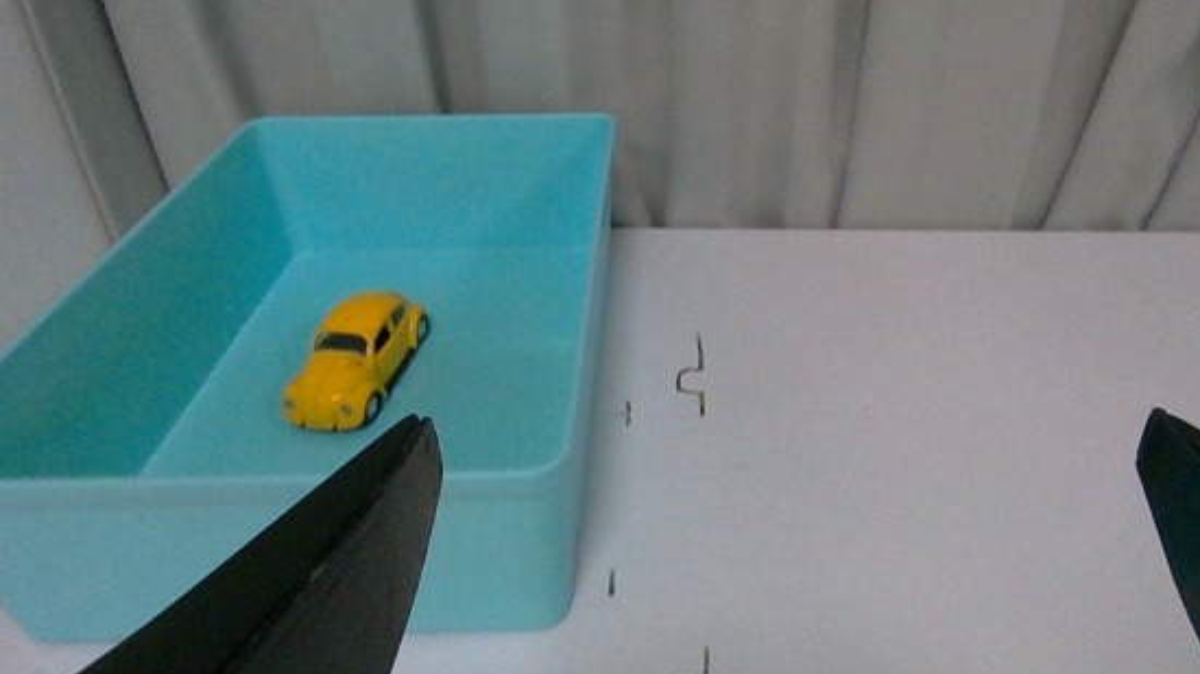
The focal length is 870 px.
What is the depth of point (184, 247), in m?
0.482
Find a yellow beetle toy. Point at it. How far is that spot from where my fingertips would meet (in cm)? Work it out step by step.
Where the fingertips would meet: pixel (773, 423), depth ≈ 10.2 cm
Yellow beetle toy: pixel (356, 358), depth ≈ 44.6 cm
Forward = object depth − fingertip depth = 44.6 − 10.2 = 34.4 cm
Right of the fingertips ≈ -18.4 cm
Down from the fingertips ≈ 4.0 cm
Straight-line distance = √(forward² + right² + down²) = √(34.4² + (-18.4)² + 4.0²) = 39.2 cm
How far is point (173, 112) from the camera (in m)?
0.542
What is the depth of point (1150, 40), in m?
0.546
